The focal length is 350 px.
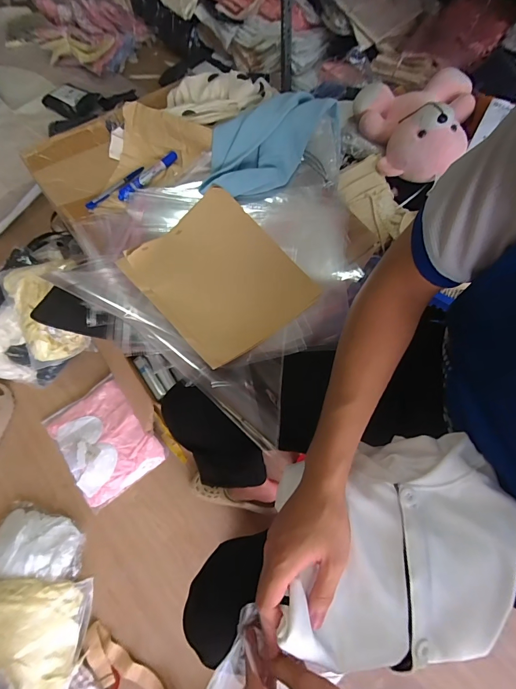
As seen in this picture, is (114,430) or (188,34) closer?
(114,430)

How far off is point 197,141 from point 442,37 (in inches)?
45.11

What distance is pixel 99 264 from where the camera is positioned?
23.02 inches

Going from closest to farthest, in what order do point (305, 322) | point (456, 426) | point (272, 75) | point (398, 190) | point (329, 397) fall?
point (329, 397) < point (456, 426) < point (305, 322) < point (398, 190) < point (272, 75)

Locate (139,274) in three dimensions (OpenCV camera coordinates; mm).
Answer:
(-196, -115, 580)

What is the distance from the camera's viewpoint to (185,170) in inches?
25.22

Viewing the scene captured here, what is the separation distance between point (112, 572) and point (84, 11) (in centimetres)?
227.0

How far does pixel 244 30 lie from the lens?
1392mm

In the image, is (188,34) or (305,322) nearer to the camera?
(305,322)

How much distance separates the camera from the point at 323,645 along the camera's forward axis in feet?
1.08

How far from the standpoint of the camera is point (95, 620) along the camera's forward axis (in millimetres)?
870

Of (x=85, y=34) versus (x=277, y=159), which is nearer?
(x=277, y=159)

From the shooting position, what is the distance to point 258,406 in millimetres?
492

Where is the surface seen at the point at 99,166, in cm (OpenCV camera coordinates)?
(-30.3, -33.9, 67.3)

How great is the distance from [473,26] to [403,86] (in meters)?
0.34

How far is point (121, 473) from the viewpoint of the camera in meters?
0.99

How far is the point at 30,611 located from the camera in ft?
2.66

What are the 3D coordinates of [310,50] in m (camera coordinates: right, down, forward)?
(0.198, -1.115, 1.339)

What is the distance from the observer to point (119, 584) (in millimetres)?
905

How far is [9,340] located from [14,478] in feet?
1.29

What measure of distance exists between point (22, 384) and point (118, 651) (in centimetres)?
77.3

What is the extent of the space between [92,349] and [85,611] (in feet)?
2.31

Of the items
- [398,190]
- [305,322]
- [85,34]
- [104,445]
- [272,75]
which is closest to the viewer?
[305,322]
